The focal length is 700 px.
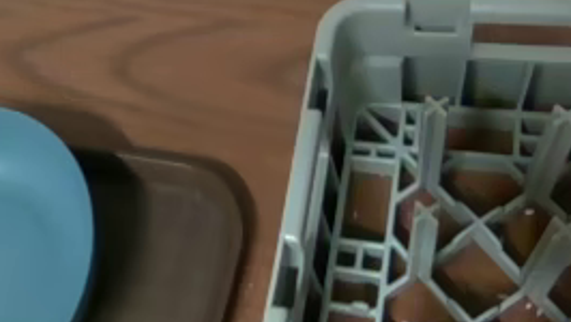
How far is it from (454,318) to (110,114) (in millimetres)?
249

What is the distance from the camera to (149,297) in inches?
15.91

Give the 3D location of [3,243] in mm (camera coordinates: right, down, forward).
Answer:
(-181, 54, 425)

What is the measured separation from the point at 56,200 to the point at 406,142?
8.41 inches

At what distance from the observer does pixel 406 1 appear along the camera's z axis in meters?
0.36

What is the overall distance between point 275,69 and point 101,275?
175 millimetres

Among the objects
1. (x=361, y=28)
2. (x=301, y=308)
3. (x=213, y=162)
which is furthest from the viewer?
(x=213, y=162)

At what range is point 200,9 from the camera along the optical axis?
49.9 cm

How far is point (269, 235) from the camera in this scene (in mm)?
415

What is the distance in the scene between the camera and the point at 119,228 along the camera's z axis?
426 millimetres

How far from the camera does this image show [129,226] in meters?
0.43

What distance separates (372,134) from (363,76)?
1.55 inches

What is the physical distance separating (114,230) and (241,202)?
0.08m

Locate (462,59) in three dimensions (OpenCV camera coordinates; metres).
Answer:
(0.089, -0.053, 0.385)

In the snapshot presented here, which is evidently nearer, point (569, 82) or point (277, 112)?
point (569, 82)

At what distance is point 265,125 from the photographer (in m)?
0.45

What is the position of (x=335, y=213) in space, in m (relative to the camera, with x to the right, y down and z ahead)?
(0.026, 0.029, 0.397)

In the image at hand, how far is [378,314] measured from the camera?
37.1cm

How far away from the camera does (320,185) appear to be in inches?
13.32

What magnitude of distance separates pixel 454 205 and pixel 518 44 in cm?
9.0

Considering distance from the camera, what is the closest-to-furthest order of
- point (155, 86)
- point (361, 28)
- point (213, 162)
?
point (361, 28)
point (213, 162)
point (155, 86)
